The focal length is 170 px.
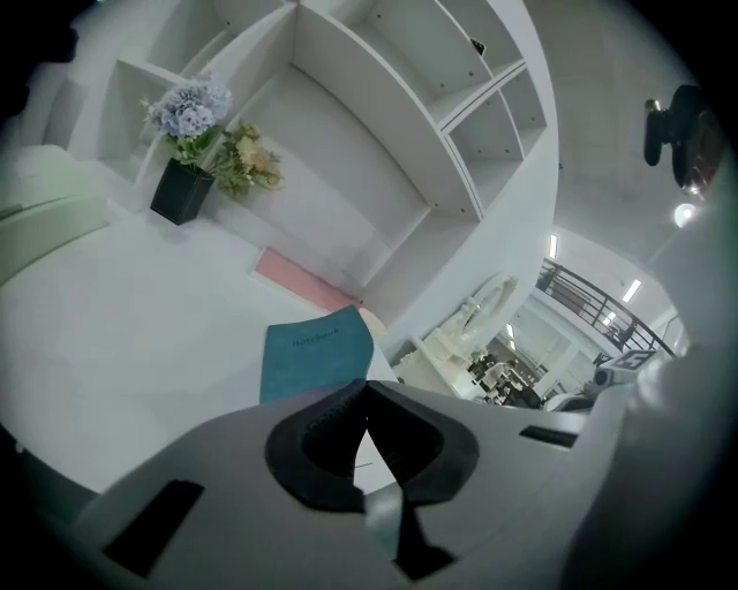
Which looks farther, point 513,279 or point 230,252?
point 513,279

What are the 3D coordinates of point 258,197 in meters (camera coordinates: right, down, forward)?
(-0.311, -0.276, 0.419)

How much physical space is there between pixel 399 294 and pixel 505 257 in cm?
102.8

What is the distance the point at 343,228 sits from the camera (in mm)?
570

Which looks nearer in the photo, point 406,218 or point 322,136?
point 322,136

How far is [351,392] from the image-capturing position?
0.092 metres

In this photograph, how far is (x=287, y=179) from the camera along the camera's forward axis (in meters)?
0.427

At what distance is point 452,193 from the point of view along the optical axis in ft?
1.464

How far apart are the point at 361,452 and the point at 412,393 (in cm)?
18.4

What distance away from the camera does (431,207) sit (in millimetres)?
636

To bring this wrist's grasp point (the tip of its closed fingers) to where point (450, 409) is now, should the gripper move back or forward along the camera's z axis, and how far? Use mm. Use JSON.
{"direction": "back", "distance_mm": 46}

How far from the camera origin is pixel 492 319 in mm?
1336

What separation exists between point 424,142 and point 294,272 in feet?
1.622

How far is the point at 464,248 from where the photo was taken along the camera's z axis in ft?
1.571

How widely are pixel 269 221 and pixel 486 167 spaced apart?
2.580 ft

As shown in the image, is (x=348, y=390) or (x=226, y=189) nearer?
(x=348, y=390)

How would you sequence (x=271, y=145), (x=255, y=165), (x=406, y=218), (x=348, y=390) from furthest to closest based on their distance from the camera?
1. (x=406, y=218)
2. (x=271, y=145)
3. (x=255, y=165)
4. (x=348, y=390)

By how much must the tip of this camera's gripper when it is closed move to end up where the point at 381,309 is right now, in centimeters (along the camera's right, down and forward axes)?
(4.0, 0.2, 48.8)

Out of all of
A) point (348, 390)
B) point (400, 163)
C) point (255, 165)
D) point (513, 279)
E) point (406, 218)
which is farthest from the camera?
point (513, 279)

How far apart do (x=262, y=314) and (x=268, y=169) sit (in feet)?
1.142

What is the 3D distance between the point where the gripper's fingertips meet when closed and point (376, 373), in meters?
0.320

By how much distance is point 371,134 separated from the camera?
43.8 centimetres

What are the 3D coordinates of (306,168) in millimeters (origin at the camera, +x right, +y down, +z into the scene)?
(-178, -365, 432)

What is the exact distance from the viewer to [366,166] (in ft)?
1.608

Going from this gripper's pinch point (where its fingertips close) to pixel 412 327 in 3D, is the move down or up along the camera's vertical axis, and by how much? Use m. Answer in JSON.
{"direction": "down", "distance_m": 0.150}

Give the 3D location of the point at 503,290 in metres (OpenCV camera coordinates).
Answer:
(1.163, -0.020, 1.272)

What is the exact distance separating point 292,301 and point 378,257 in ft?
1.322
